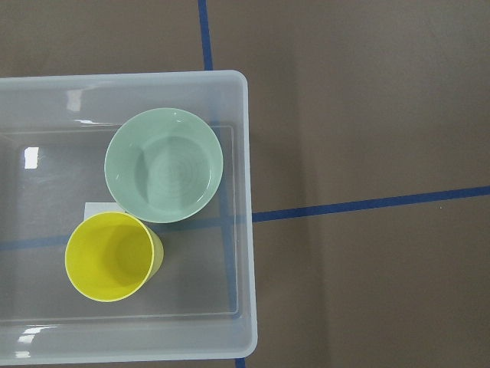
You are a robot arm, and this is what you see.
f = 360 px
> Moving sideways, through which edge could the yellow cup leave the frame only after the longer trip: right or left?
Right
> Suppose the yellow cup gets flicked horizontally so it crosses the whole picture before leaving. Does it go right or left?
Right
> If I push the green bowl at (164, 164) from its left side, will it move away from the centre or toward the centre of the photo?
Toward the centre
